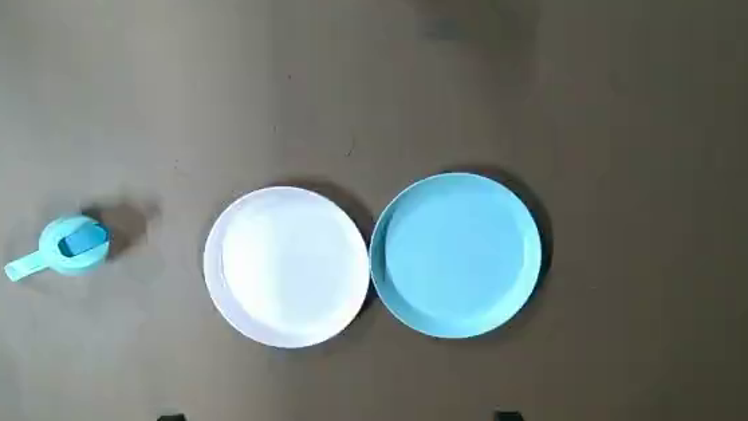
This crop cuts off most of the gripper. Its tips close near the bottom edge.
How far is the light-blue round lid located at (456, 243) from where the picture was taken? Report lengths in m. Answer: 0.569 m.
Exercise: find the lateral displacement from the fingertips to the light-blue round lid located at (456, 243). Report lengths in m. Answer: Right: 0.098 m.
